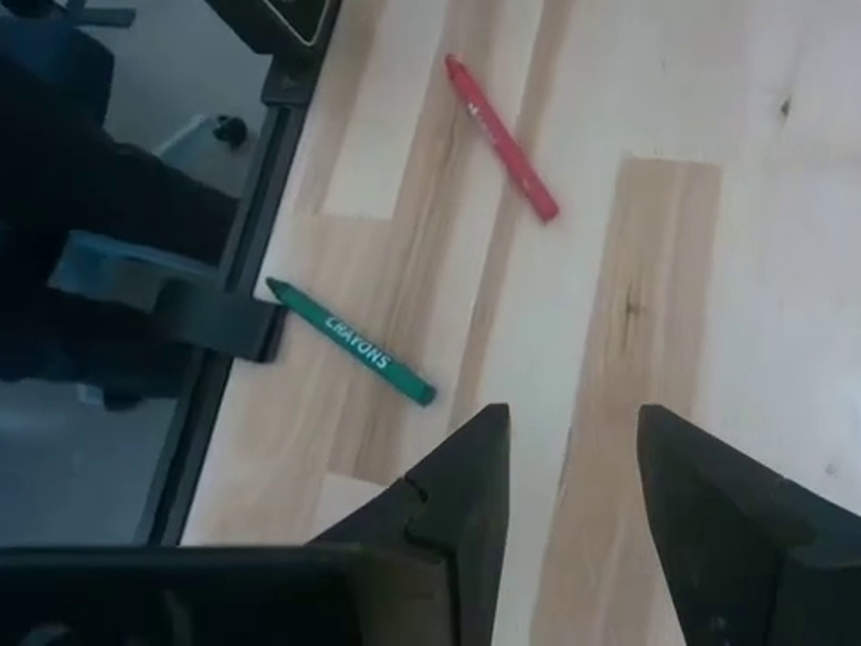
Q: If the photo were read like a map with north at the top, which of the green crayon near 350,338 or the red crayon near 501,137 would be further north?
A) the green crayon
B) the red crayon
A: B
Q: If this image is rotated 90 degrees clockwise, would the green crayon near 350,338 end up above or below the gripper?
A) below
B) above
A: B
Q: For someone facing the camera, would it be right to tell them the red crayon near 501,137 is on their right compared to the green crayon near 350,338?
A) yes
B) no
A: B
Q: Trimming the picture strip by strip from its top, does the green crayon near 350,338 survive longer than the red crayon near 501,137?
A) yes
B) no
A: A
